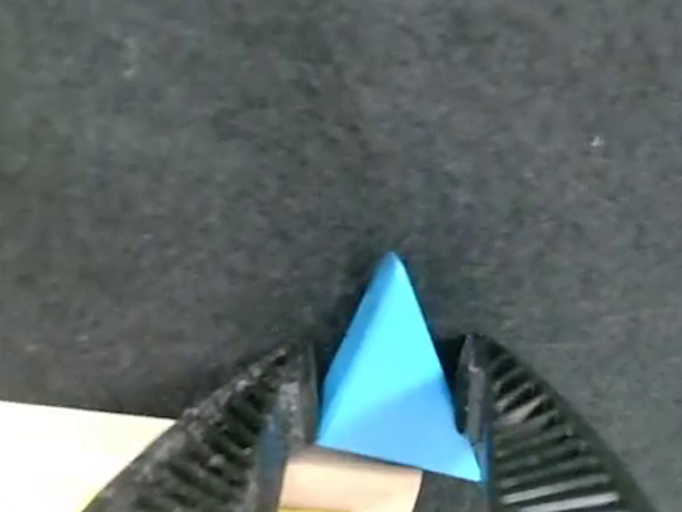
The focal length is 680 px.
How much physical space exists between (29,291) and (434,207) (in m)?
0.068

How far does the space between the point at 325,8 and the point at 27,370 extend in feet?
0.252

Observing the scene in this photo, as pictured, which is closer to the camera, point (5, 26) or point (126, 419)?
point (5, 26)

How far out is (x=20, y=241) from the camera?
10.8 cm

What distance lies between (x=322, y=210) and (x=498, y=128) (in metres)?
0.033

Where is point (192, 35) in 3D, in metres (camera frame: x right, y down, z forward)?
(-0.022, -0.032, 0.101)

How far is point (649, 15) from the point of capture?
112 millimetres

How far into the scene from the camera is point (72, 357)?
116 mm

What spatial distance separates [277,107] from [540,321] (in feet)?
0.213

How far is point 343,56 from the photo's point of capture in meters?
0.106

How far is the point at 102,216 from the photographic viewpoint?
0.109 metres

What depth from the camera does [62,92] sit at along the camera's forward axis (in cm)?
10.1

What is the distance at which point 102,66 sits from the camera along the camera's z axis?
10.1 centimetres

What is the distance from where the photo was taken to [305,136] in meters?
0.110

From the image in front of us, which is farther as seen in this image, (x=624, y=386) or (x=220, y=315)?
(x=624, y=386)

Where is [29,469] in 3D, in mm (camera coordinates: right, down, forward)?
(-56, 38, 122)

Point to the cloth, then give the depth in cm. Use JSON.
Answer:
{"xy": [564, 107], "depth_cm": 11.6}

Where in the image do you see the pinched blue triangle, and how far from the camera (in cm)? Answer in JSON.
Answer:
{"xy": [392, 378], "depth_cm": 12.1}

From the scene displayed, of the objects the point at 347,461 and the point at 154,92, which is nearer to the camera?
the point at 154,92
